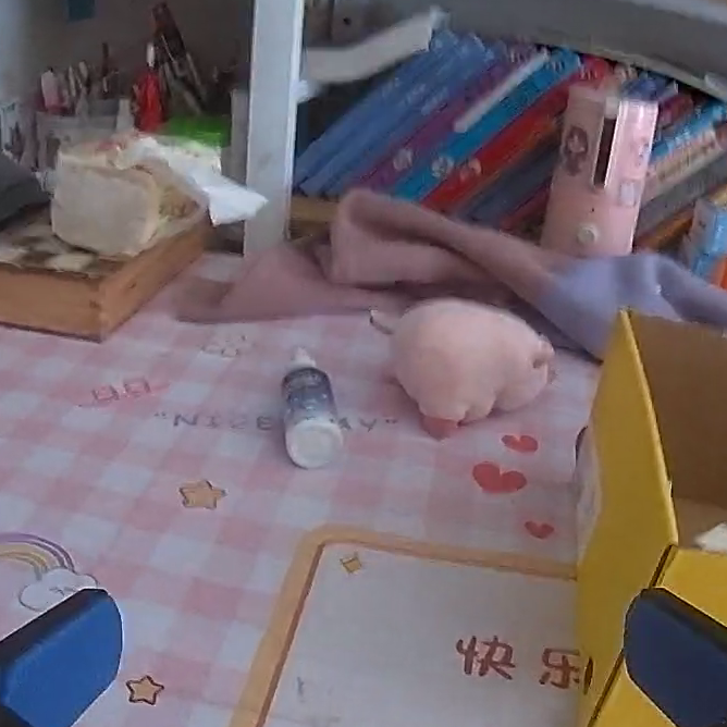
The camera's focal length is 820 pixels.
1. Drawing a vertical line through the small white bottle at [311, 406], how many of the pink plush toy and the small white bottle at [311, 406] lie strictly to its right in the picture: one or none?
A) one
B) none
A
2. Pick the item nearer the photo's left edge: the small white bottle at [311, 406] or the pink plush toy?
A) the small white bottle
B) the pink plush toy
A
